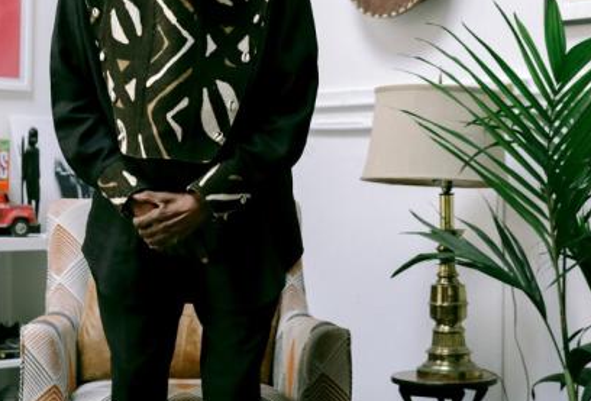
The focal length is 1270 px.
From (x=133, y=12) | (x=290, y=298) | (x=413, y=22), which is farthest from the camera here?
(x=413, y=22)

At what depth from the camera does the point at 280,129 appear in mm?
2648

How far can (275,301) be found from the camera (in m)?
2.67

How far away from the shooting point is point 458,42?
3.63 meters

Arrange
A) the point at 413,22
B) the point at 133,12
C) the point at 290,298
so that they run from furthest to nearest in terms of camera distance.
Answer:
the point at 413,22
the point at 290,298
the point at 133,12

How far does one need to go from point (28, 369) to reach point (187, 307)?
0.63 meters

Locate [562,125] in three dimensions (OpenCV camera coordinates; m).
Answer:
(0.58, -0.17, 2.84)

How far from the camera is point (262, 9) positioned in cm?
266

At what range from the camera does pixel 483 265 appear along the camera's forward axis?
2924mm

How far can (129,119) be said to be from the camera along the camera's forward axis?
8.61 feet

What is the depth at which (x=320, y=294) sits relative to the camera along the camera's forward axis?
4202mm

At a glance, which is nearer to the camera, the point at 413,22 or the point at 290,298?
the point at 290,298

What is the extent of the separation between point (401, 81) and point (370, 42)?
192mm

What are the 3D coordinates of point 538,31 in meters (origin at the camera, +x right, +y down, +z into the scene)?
(0.68, -0.48, 3.67)

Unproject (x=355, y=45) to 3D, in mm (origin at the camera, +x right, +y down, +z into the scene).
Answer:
(192, -500, 4120)

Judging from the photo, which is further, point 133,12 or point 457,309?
point 457,309

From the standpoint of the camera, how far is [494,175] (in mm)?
2957

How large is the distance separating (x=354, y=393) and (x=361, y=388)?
5 cm

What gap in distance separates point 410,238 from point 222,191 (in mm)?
1471

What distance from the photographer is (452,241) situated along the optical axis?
296 cm

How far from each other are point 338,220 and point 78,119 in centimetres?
160

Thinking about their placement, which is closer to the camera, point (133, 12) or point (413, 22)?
point (133, 12)

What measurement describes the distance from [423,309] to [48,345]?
1440 mm
